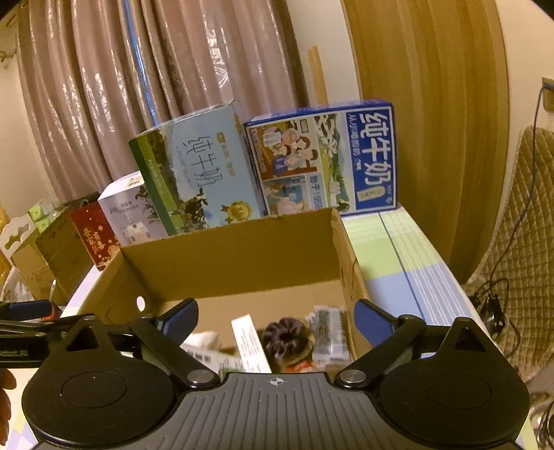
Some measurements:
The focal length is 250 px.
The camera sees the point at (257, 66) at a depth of 112.9 centimetres.
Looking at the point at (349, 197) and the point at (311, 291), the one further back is the point at (349, 197).
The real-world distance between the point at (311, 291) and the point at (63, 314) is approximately 57.3 centimetres.
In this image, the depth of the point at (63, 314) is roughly 44.3 centimetres.
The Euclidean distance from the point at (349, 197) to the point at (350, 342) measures 31.1 centimetres.
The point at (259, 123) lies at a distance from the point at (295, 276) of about 27.9 centimetres.
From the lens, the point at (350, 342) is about 29.1 centimetres away.
